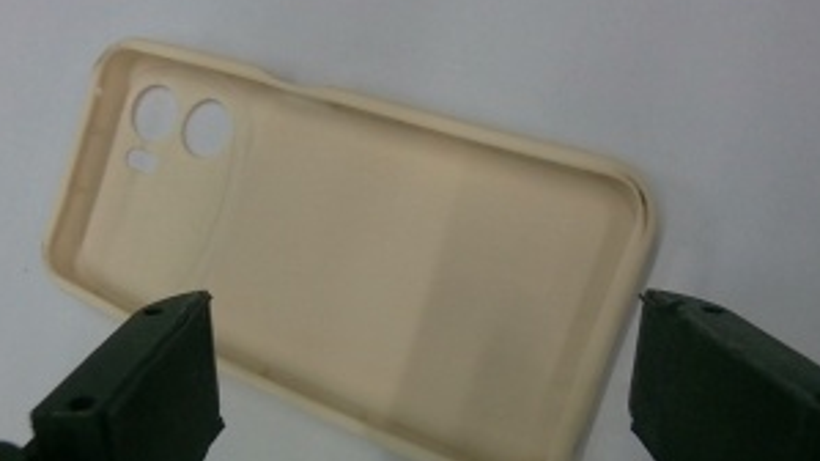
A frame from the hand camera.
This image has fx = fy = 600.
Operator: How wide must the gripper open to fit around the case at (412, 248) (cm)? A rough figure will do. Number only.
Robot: 8
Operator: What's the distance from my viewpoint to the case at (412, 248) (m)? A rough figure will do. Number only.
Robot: 0.16
